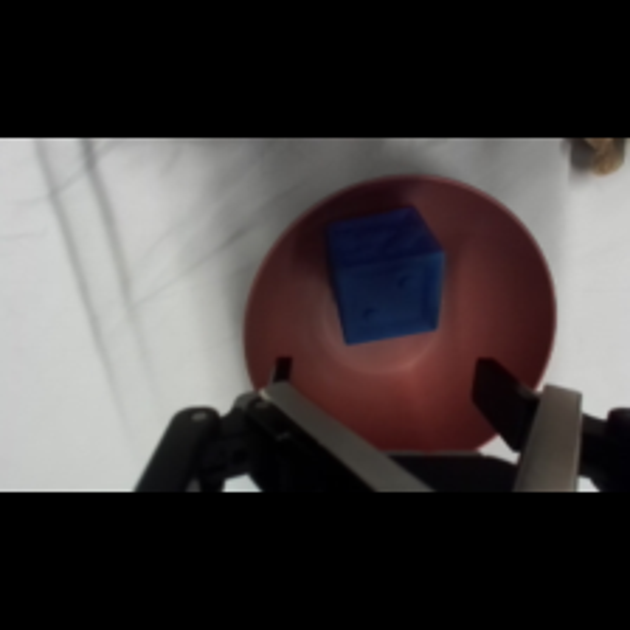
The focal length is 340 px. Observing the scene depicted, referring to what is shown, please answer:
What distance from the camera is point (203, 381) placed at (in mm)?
262

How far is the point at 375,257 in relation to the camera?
173 millimetres

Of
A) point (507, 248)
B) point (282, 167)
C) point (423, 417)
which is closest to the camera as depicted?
point (507, 248)

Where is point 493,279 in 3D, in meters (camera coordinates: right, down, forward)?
(0.112, -0.025, 0.215)

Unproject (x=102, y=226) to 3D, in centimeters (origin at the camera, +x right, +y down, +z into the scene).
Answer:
(-14.4, -6.3, 23.0)

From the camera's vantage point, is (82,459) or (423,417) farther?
(82,459)

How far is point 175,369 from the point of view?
0.848ft

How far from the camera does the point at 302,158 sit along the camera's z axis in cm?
22.2

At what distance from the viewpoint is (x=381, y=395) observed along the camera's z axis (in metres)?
0.253

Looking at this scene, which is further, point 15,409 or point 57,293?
point 15,409

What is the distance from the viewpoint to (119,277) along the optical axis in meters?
0.239

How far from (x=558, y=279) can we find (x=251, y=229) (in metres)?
0.223

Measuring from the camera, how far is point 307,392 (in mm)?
236

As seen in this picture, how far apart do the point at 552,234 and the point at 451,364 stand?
0.115 m

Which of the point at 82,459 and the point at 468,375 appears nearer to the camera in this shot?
the point at 468,375

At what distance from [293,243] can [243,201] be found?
64mm

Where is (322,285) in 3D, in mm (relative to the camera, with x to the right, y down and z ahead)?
(4, -23, 235)

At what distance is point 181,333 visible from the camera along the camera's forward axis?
0.251m

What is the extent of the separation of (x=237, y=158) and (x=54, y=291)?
0.522 feet

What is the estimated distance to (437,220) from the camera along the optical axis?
0.671 feet

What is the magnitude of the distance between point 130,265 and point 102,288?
2.7cm

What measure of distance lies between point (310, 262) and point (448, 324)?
0.363 ft

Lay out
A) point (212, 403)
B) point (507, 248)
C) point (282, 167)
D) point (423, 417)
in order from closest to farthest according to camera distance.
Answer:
point (507, 248) → point (282, 167) → point (423, 417) → point (212, 403)
